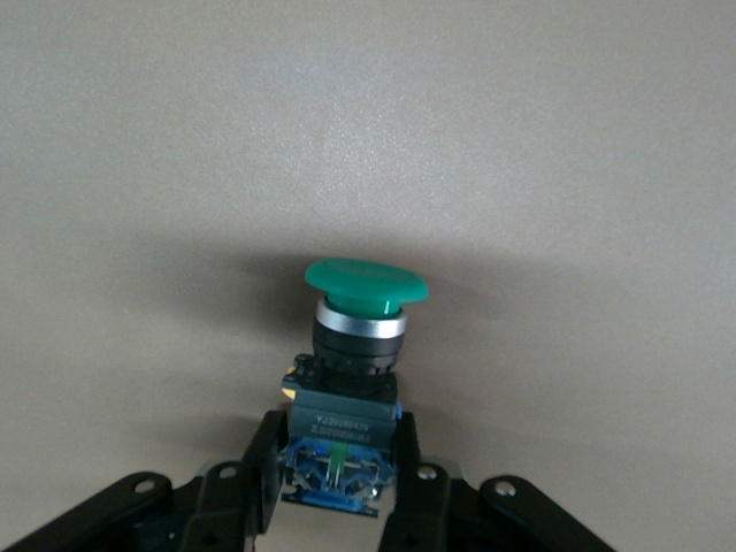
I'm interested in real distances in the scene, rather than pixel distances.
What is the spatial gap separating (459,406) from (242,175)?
0.377ft

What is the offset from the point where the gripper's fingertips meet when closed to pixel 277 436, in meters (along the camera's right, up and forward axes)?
(-0.020, 0.008, -0.018)

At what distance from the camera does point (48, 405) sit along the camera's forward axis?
6.59 inches

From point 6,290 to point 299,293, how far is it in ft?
0.355

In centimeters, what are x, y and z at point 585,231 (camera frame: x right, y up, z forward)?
(7.6, 1.6, 15.7)

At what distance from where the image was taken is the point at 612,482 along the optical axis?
0.553ft

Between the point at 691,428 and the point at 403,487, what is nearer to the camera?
the point at 403,487

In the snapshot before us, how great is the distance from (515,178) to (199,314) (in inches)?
4.84

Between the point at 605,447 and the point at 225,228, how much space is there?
16.3 centimetres

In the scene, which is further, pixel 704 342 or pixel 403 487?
pixel 704 342

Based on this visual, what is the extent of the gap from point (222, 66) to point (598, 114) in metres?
0.130

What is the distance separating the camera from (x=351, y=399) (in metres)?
0.137

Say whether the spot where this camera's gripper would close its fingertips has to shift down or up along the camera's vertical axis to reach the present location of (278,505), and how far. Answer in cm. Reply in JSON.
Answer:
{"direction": "down", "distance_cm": 2.8}

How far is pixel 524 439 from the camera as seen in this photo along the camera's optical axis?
0.167m

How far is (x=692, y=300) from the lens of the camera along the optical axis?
0.159 meters

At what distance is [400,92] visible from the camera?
15.1 cm

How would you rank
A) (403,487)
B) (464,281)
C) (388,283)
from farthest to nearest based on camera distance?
(464,281), (388,283), (403,487)

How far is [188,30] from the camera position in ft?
0.491

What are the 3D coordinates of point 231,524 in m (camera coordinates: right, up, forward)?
(-0.029, -0.051, 0.091)

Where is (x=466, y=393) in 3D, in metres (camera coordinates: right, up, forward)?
(0.035, -0.043, 0.165)

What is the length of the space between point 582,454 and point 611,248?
0.078 metres

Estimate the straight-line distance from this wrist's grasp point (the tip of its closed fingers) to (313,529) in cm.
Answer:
4.1

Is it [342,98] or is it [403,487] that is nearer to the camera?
[403,487]

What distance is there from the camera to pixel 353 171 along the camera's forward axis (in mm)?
155

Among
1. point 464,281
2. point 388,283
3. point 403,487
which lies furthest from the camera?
point 464,281

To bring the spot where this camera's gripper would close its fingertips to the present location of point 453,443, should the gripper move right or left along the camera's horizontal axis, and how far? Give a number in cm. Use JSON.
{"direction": "right", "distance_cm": 4.2}

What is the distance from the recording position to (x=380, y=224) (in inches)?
6.19
